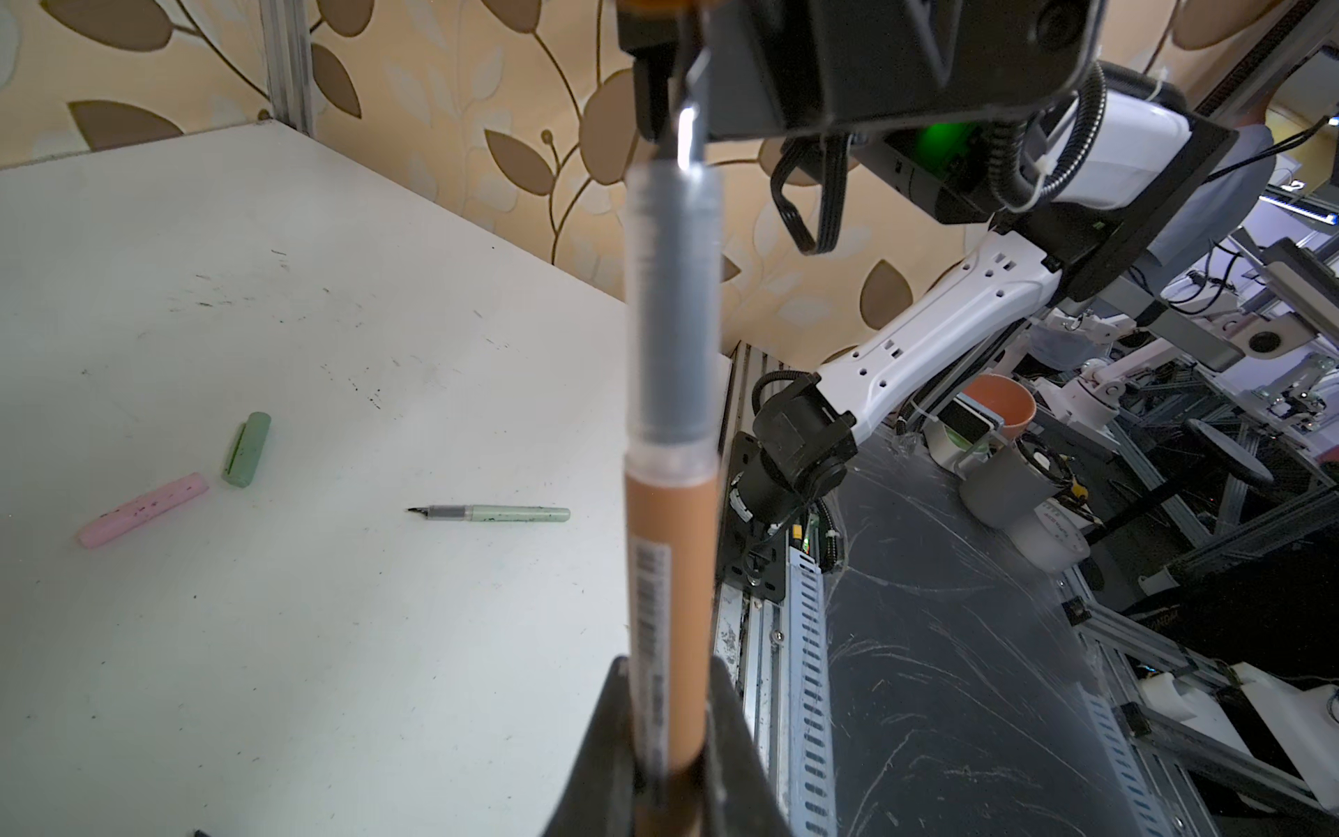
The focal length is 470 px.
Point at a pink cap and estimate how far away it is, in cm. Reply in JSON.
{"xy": [144, 510], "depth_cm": 28.7}
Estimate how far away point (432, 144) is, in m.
0.679
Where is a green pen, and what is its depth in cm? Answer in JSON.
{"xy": [499, 513], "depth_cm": 38.1}
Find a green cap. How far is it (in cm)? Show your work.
Pixel: (246, 448)
Edge pixels: (233, 486), (260, 411)
Size in pixels = √((260 − 233)² + (486 − 411)²) = 80 px
True size ≈ 5.7 cm
Distance = focal length × true size / size in pixels = 470 × 5.7 / 80 = 33.5 cm
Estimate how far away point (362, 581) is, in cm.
31.6
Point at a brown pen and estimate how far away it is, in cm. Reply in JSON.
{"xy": [670, 579], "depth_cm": 5.6}
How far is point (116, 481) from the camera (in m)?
0.297
